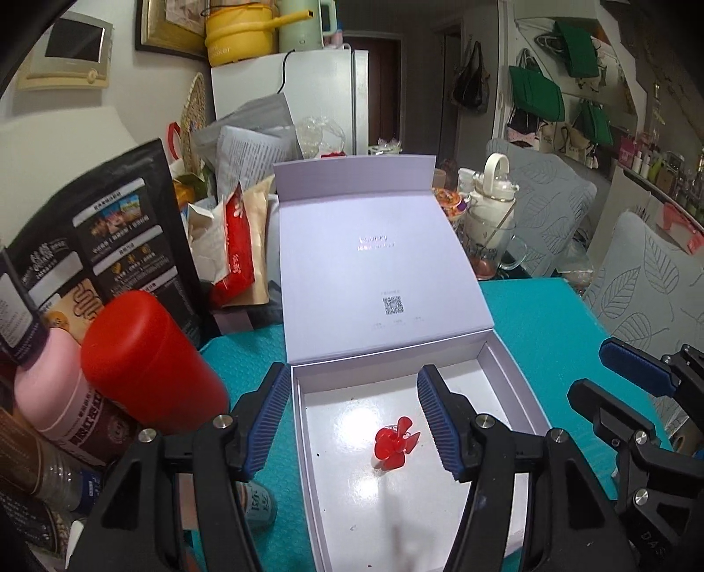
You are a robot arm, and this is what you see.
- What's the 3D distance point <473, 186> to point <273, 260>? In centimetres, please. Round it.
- approx. 40 centimetres
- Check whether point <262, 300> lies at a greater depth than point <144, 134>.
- no
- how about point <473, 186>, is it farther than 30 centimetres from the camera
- yes
